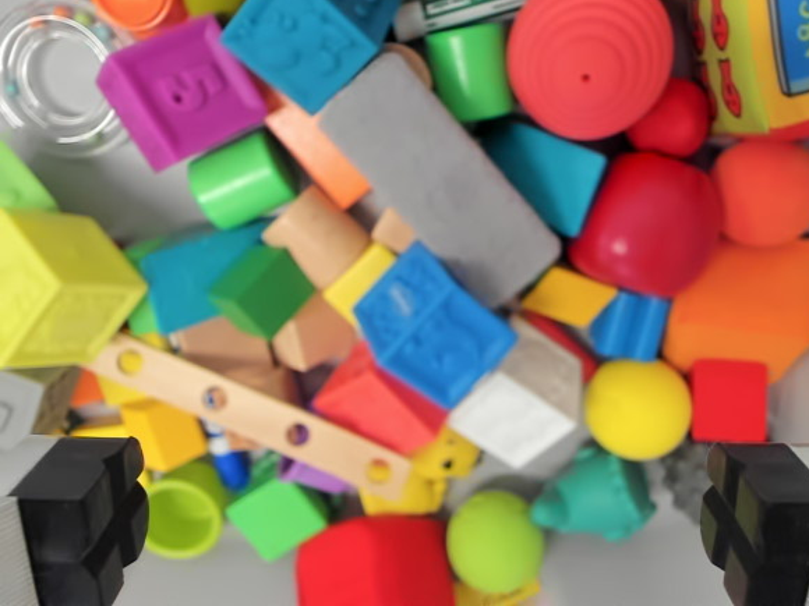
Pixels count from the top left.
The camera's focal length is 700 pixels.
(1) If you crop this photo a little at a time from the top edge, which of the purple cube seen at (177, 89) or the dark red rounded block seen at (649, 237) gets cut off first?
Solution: the purple cube
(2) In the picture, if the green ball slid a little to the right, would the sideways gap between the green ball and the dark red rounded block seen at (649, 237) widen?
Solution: no
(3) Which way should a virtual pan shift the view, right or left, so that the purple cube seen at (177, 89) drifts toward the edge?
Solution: right
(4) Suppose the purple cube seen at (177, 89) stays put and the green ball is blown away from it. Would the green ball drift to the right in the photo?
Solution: yes
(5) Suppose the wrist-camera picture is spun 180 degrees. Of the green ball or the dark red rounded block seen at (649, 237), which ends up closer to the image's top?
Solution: the green ball
